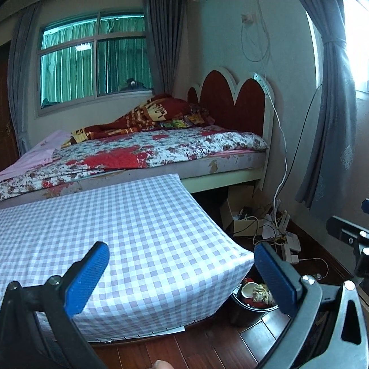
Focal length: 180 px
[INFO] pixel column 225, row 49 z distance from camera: 48 in
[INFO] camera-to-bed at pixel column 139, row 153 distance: 32 in
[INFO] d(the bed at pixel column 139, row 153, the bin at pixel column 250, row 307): 31 in
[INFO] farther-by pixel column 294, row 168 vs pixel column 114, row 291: 26 in
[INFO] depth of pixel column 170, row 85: 77 in
